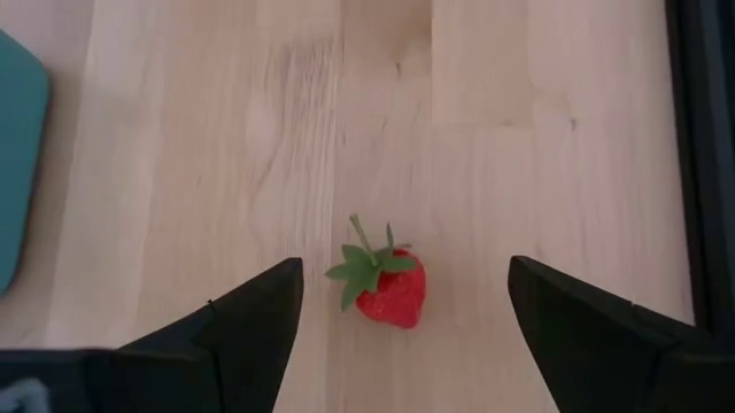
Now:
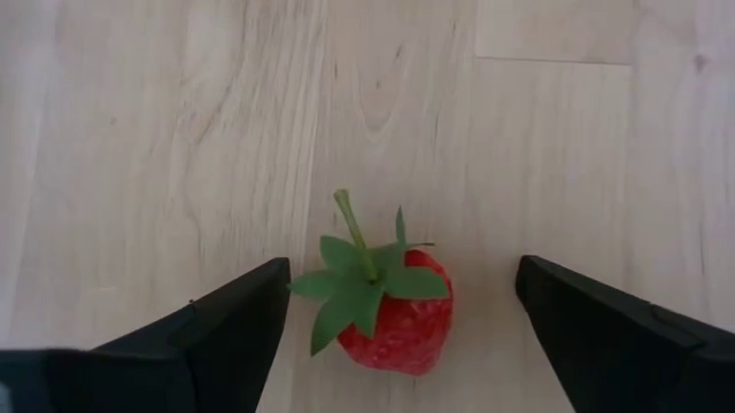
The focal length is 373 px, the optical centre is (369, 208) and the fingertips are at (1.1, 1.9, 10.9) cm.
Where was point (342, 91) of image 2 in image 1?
[350, 151]
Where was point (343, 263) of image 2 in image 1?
[356, 258]
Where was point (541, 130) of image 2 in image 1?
[477, 170]
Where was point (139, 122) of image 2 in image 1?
[217, 178]
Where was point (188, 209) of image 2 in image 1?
[253, 234]
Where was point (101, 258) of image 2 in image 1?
[196, 270]
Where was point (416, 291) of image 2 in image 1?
[398, 269]
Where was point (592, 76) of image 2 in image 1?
[507, 135]
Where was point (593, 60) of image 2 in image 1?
[507, 124]
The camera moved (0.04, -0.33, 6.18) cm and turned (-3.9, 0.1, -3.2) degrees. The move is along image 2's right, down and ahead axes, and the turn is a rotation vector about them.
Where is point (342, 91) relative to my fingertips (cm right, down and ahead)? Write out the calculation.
In image 1: (350, 151)
Lens distortion: small
Without the rotation = (350, 151) rotated by (3.9, -0.1, 3.2) degrees = (353, 124)
Disparity in y = 124 − 91 = 33 px
Pixels from centre = 124 − 208 = -84 px
Depth = (focal length × move down − pixels from centre × move ahead) / disparity = (373 × (-0.33) − (-84) × 6.18) / 33 = (-123.09 − (-519.12)) / 33 = 396.03 / 33 = 12.0 cm
Right of the camera = (x − centre x) × depth / focal length = (342 − 369) × 12.0 / 373 = -0.9 cm
Down from the camera = (y − centre y) × depth / focal length = (91 − 208) × 12.0 / 373 = -3.8 cm
From the fingertips = (right, down, depth) − fingertips = (-0.9, -3.8, 12.0) − (1.1, 1.9, 10.9) = (-2.0, -5.7, 1.1) cm
Would closing now pinch that exact spot? no
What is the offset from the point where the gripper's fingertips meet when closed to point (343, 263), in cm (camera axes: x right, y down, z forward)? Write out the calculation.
In image 1: (356, 258)
Lens distortion: small
Without the rotation = (356, 258) rotated by (3.9, -0.1, 3.2) degrees = (353, 232)
Disparity in y = 232 − 263 = -31 px
Pixels from centre = 232 − 208 = 24 px
Depth = (focal length × move down − pixels from centre × move ahead) / disparity = (373 × (-0.33) − 24 × 6.18) / (-31) = (-123.09 − 148.32) / (-31) = -271.41 / (-31) = 8.8 cm
Right of the camera = (x − centre x) × depth / focal length = (343 − 369) × 8.8 / 373 = -0.6 cm
Down from the camera = (y − centre y) × depth / focal length = (263 − 208) × 8.8 / 373 = 1.3 cm
From the fingertips = (right, down, depth) − fingertips = (-0.6, 1.3, 8.8) − (1.1, 1.9, 10.9) = (-1.7, -0.6, -2.1) cm
Would closing now pinch that exact spot? maybe
